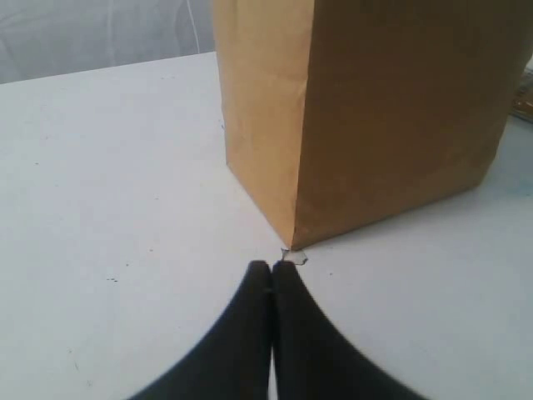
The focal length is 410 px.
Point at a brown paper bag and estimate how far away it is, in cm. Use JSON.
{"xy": [365, 107], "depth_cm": 24.7}
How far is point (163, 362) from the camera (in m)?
0.26
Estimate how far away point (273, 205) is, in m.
0.32
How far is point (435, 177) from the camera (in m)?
0.33
